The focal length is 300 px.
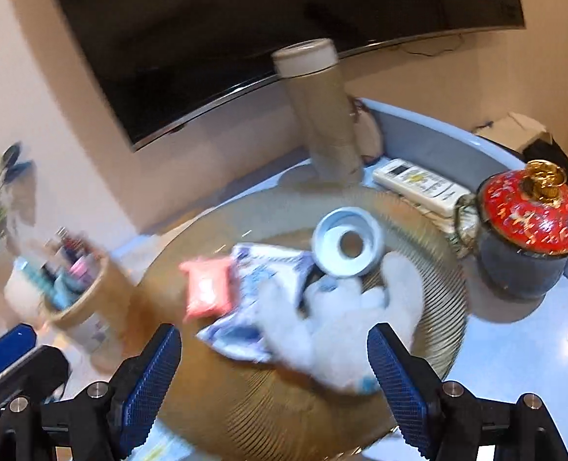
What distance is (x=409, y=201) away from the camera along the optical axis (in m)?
0.346

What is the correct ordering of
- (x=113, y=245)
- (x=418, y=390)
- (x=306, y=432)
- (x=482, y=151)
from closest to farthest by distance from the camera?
(x=418, y=390) → (x=306, y=432) → (x=482, y=151) → (x=113, y=245)

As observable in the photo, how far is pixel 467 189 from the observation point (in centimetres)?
30.9

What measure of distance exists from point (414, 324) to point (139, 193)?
0.456m

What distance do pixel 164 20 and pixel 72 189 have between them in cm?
31.0

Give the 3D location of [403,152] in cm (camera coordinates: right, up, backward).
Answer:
(17.0, 11.2, -39.8)

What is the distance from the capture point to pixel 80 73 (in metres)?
0.330

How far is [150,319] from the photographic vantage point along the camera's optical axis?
9.59 inches

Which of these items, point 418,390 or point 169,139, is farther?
point 169,139

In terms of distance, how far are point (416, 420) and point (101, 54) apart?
0.416 metres

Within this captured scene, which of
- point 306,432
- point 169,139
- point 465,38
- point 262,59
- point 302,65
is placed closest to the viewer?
point 306,432

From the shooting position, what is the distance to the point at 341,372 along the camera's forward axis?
168 mm

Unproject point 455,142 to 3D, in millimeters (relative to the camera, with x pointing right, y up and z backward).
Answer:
(196, 102, -296)

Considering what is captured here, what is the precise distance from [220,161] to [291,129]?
141 mm

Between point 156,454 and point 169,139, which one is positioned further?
point 169,139

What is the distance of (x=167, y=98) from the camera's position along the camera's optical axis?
12.91 inches

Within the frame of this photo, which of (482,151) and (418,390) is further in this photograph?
(482,151)

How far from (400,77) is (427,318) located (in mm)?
532

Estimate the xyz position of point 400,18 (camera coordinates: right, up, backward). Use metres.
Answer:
(0.193, 0.348, -0.376)

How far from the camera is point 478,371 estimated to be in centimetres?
18.4

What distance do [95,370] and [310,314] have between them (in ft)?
0.927

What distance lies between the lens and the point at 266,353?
224 millimetres

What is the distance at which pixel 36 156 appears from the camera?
355mm
